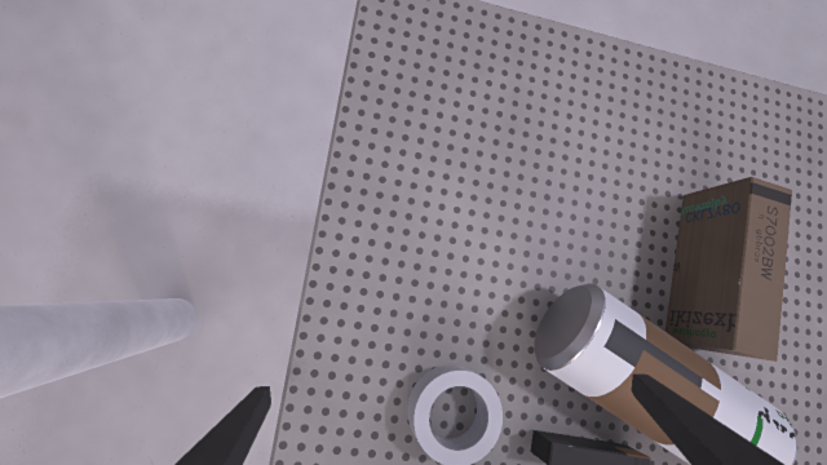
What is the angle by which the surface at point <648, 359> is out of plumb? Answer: ~86°
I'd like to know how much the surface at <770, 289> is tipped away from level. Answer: ~0°
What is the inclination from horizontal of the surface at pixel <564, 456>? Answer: ~0°
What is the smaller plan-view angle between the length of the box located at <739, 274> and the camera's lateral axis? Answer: ~76°
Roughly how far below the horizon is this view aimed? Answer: ~77°
